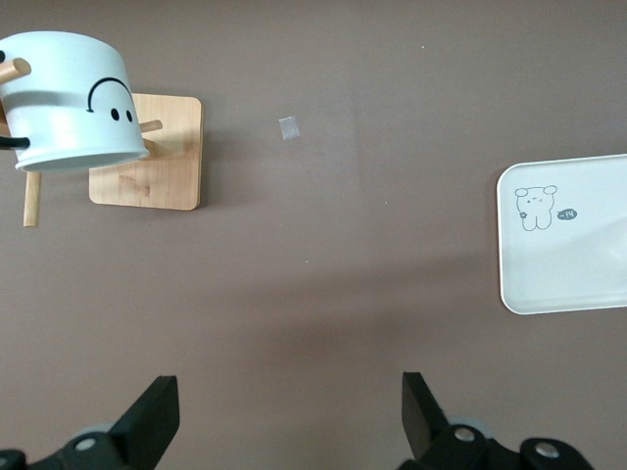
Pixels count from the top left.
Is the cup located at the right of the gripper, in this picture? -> No
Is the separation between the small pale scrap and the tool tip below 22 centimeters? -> No
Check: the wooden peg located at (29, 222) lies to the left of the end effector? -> Yes
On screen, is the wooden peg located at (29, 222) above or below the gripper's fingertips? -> Above
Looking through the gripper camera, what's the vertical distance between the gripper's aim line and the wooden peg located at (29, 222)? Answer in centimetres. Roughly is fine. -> Up: 6 centimeters
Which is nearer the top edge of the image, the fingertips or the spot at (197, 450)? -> The fingertips
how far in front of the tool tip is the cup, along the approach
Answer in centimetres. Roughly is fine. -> Approx. 12 centimeters
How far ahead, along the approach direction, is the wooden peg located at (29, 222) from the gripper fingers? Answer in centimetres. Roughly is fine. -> Approx. 16 centimeters
